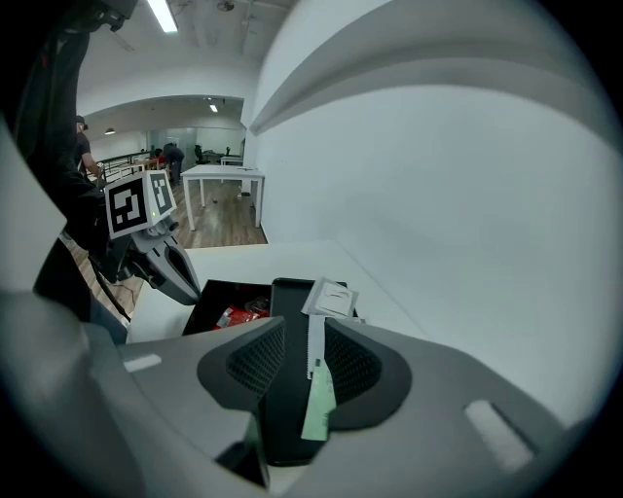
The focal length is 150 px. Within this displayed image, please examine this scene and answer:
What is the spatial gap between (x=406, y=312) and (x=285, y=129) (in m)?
1.447

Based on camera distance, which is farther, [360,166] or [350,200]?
[350,200]

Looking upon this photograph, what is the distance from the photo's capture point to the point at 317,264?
0.439 metres

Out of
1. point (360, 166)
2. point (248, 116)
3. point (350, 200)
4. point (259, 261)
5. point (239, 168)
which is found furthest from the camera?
point (248, 116)

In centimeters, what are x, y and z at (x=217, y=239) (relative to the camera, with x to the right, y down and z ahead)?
(-115.0, -8.3, 169.2)

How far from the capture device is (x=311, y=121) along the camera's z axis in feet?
2.273

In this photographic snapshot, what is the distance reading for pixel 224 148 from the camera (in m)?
4.268

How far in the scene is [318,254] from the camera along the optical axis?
48.5 centimetres

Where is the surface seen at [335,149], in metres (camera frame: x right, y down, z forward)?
(0.113, -0.408, 0.546)

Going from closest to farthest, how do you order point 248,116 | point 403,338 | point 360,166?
point 403,338 → point 360,166 → point 248,116

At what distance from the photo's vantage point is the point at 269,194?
61.76 inches

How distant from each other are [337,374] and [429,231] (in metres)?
0.345

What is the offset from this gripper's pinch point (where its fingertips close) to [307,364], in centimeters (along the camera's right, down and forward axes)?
(0.6, 9.0, 4.3)

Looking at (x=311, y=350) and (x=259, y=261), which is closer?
(x=311, y=350)

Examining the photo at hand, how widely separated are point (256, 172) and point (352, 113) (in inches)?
68.94

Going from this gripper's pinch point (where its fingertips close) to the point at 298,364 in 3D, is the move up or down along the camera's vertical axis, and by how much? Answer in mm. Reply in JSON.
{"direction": "down", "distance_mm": 89}

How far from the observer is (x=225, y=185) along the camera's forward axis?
362.5cm

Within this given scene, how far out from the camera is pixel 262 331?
0.267ft

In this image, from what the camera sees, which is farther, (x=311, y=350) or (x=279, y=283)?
(x=279, y=283)

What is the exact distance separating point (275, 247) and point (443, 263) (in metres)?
0.452

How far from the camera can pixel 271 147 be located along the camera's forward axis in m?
1.468

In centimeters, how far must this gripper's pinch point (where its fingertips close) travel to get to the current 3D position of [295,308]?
11.6

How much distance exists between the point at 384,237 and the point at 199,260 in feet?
1.690

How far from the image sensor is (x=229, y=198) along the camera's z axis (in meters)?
2.861

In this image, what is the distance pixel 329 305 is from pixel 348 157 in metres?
0.515

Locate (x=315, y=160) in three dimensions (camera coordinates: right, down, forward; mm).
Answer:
(39, -439, 683)

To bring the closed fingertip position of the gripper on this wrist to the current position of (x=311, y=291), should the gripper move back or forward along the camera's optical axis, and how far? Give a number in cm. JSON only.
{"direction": "forward", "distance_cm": 12.8}
